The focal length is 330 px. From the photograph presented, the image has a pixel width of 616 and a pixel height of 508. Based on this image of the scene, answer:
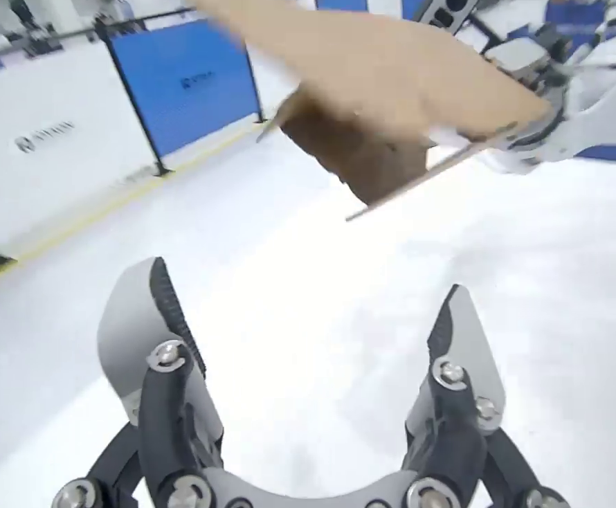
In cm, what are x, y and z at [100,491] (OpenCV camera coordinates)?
(-4.8, 5.4, 6.8)

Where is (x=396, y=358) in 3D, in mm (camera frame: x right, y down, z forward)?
(97, 115, 354)

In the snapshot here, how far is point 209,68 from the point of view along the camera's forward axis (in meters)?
3.240

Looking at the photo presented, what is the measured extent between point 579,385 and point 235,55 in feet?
12.966

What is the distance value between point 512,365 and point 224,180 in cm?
257.0

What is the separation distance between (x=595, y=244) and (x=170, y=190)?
8.715ft

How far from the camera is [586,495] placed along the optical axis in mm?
225

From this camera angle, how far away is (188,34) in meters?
2.997

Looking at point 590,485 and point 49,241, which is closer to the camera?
point 590,485

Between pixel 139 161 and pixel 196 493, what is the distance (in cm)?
317.5

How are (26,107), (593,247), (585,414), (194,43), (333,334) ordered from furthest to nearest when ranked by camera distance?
(194,43) → (26,107) → (593,247) → (333,334) → (585,414)

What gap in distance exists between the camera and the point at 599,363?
1.017ft

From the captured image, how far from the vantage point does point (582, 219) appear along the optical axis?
19.49 inches

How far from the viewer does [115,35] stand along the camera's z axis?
2560 millimetres

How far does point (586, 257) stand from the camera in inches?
16.92

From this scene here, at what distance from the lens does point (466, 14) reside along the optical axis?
0.883 feet

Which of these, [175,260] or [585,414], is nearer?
[585,414]

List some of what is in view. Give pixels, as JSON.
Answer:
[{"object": "carton", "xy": [374, 84]}]
